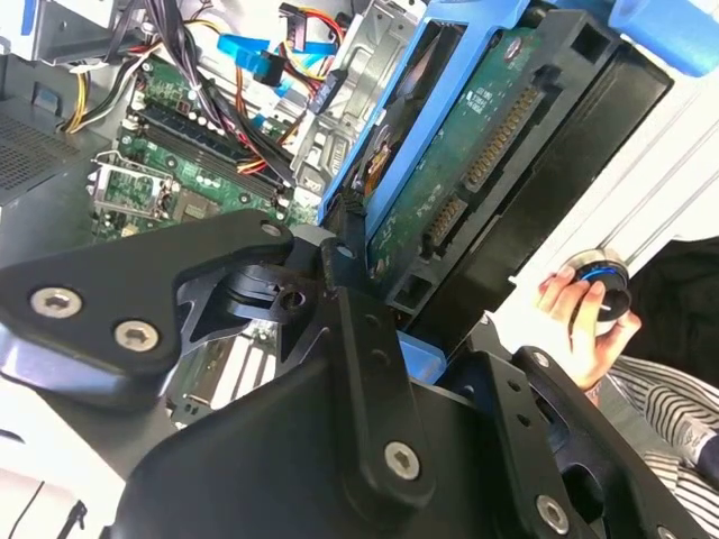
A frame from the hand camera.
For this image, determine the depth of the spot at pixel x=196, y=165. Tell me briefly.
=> Roughly 41.9 cm from the viewpoint.
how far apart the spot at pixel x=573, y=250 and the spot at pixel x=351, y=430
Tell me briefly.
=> Around 47.9 cm, point to point.
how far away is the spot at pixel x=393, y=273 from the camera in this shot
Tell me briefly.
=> Estimated at 11.6 cm.
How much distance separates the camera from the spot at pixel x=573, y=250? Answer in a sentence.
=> It's about 48.0 cm away.
